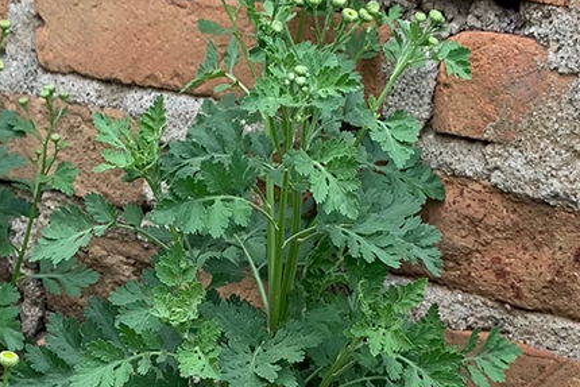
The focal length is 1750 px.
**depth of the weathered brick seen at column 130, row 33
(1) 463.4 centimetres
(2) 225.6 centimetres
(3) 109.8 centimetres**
(3) 109.8 centimetres

